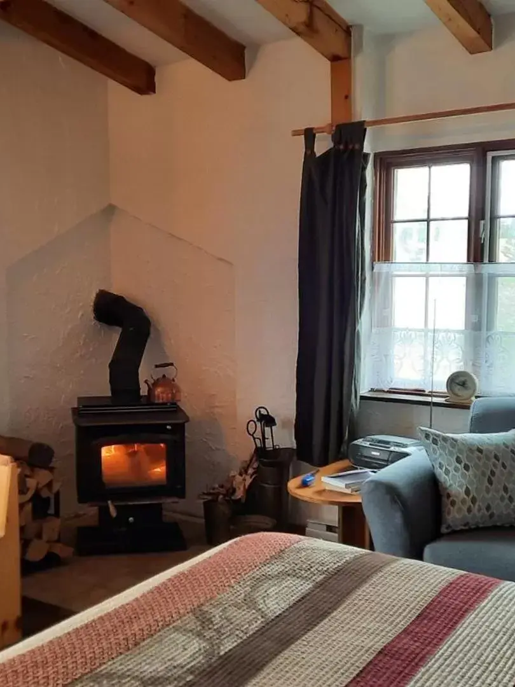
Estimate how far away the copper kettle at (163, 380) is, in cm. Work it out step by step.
Opposite edges: (163, 362), (163, 403)
True size ~ 21.3 cm
Size in pixels = 403 - 362 = 41 px
Focal length ~ 820 px
Depth = focal length * true size / size in pixels = 820 * 21.3 / 41 = 426.0 cm
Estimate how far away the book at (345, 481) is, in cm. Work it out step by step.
Opposite edges: (321, 481), (374, 472)
True size ~ 21.5 cm
Size in pixels = sqrt((374 - 321)**2 + (481 - 472)**2) = 54 px
Depth = focal length * true size / size in pixels = 820 * 21.5 / 54 = 326.5 cm
